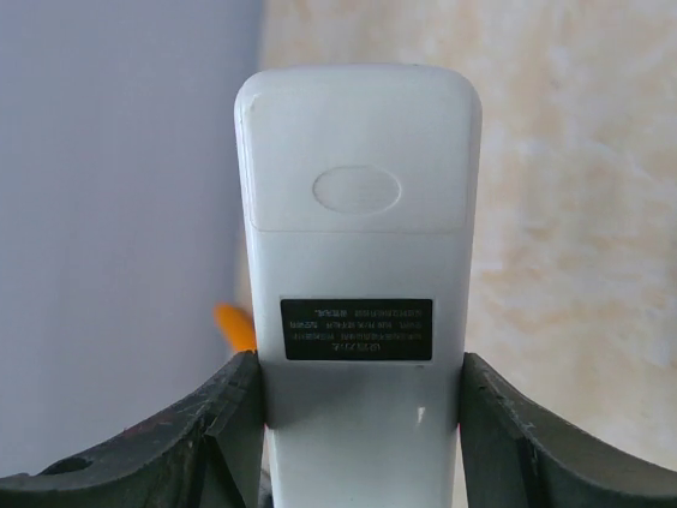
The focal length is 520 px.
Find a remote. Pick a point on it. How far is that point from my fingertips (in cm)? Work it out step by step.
Where the fingertips would meet: at (363, 363), depth: about 14.9 cm
Remote: at (358, 180), depth: about 11.4 cm
Forward = object depth - fingertip depth = 11.4 - 14.9 = -3.5 cm
Right of the fingertips: about 0.0 cm
Down from the fingertips: about -4.5 cm
Total distance = sqrt(forward^2 + right^2 + down^2) = sqrt((-3.5)^2 + 0.0^2 + (-4.5)^2) = 5.7 cm
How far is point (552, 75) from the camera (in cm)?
32.4
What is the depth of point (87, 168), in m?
0.622
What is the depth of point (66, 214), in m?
0.615
